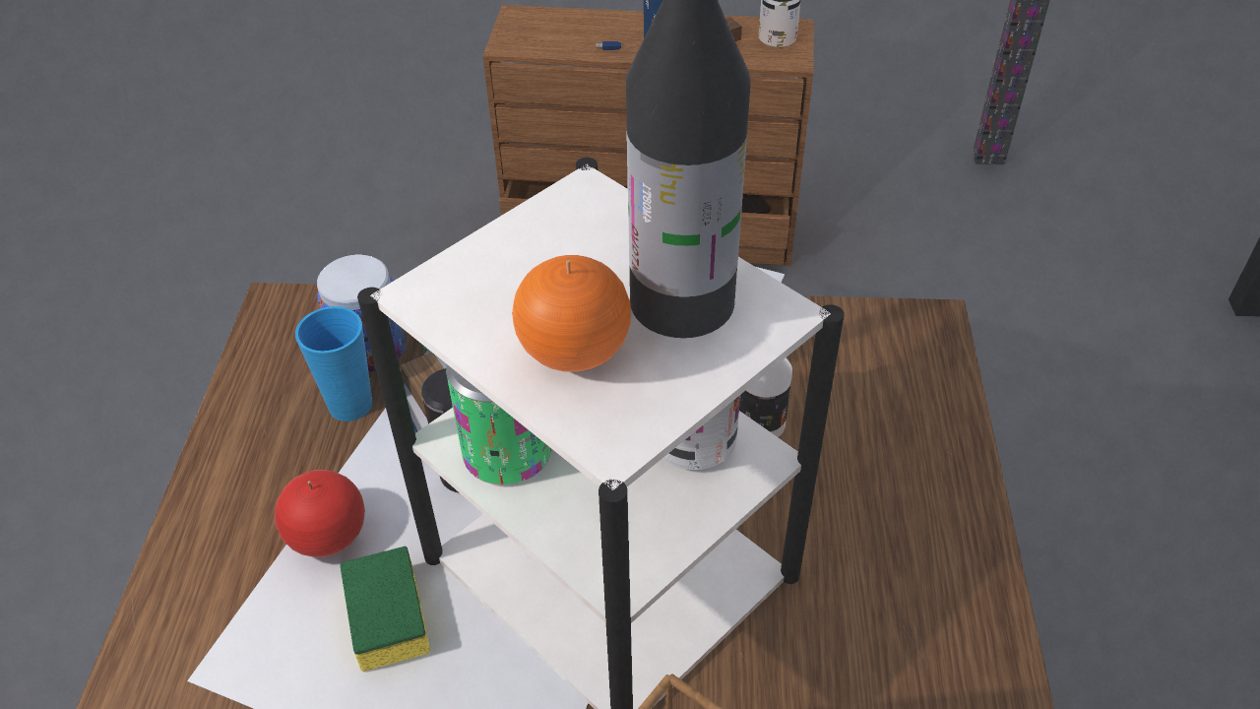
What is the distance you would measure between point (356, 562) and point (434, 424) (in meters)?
0.169

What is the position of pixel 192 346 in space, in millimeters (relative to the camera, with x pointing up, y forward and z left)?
(16, 2218, 851)

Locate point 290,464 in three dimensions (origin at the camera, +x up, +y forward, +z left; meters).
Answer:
(-0.112, 1.165, 0.347)

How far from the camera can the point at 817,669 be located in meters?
1.000

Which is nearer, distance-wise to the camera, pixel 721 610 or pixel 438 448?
pixel 438 448

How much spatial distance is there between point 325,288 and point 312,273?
1224mm

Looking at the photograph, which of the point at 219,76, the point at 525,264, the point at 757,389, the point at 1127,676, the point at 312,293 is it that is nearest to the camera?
the point at 525,264

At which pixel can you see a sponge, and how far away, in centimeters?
[384, 609], 100.4 centimeters

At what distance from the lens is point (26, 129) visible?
2.727 meters

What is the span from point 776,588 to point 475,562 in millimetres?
281

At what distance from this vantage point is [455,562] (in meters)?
1.070

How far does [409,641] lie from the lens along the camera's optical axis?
990 mm

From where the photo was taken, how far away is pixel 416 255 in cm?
239.2

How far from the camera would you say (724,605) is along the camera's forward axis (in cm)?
103.4

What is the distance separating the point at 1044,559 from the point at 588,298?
54.11 inches

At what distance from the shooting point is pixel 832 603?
1.045 metres

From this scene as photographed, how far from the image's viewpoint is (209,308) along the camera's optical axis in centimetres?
229.0

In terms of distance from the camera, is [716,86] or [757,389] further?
[757,389]
